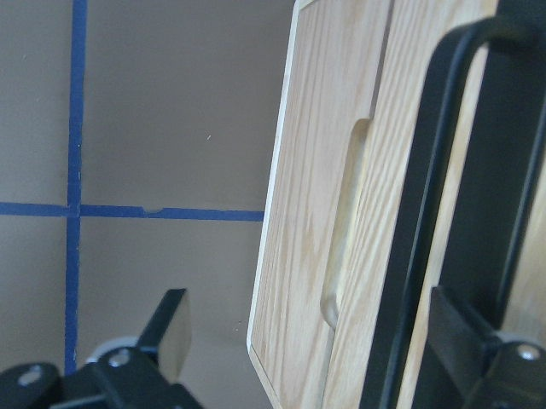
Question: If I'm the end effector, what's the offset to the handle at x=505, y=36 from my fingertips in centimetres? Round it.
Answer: The fingertips will meet the handle at x=505, y=36 after a gripper-frame move of 6 cm right, 10 cm up and 1 cm back.

